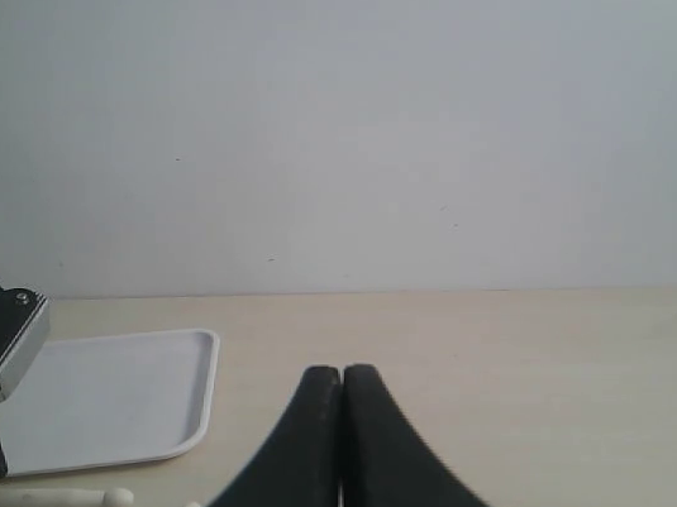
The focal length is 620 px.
1. How much farther from the viewer is the surface at 309,266 than the tray at 124,396 (cm)?
16
2. Distance to the surface at 456,224 exceeds distance to the surface at 187,392 by how much (cm)?
14
3. From this vantage point, how far off is the surface at 157,269 (cm)?
70
4. From where this photo was taken, how far away is the surface at 348,189 (cm)?
65
5. What's the distance between the surface at 125,70 and the surface at 348,189 (cm)?
25
